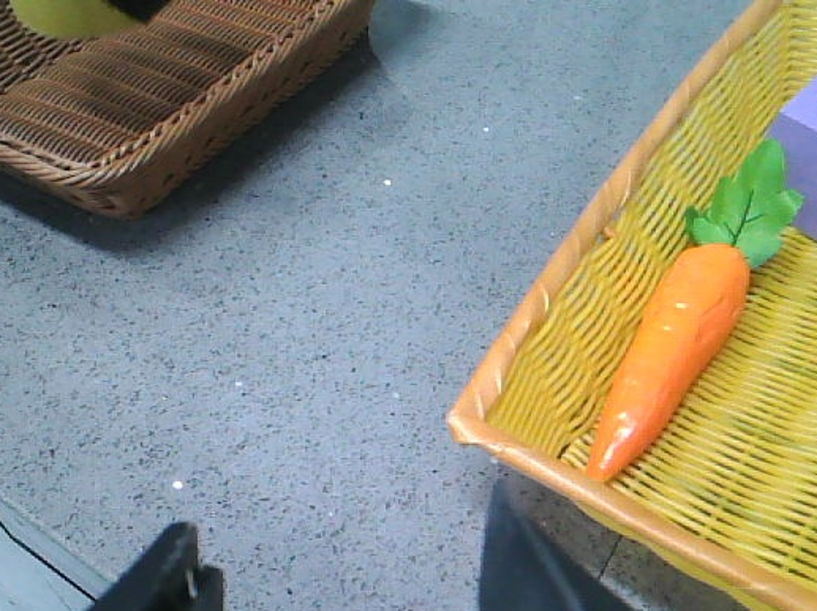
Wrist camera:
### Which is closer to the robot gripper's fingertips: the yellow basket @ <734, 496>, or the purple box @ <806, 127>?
yellow basket

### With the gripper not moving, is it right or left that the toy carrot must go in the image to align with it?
left

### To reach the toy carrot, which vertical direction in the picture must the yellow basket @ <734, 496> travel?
up

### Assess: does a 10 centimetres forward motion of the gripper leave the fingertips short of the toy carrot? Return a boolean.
True

